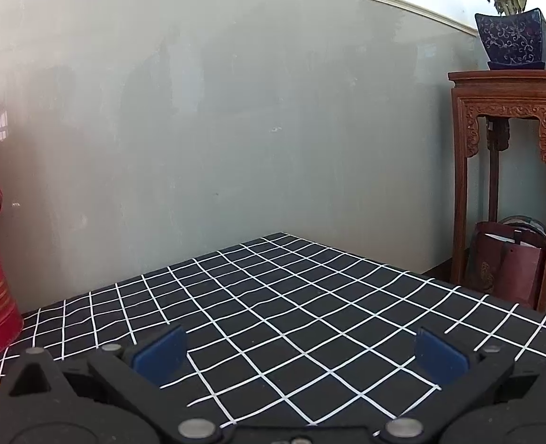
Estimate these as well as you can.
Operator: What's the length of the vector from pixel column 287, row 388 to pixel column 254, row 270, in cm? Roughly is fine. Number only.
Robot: 26
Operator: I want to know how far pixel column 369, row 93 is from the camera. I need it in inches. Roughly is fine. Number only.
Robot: 30
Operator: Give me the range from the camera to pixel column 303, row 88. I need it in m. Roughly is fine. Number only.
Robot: 0.67
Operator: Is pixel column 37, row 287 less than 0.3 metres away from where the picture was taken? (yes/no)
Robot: no
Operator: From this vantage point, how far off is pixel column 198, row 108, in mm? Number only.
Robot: 576
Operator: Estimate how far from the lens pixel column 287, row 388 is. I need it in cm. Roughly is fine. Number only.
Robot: 26
